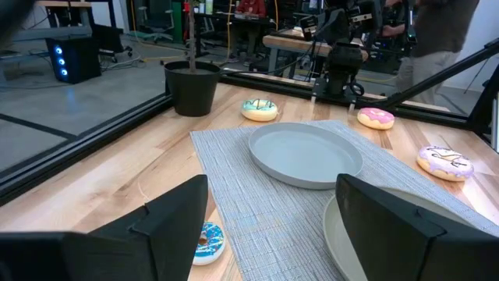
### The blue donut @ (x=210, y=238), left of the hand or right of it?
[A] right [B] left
[B]

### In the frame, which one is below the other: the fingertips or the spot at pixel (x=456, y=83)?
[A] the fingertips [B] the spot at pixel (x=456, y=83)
[A]

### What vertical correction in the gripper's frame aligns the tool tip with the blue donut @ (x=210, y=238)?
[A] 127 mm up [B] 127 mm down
[B]

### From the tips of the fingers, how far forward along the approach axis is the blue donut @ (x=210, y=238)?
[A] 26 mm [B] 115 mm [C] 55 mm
[B]

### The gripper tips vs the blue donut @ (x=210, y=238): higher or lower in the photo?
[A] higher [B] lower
[A]

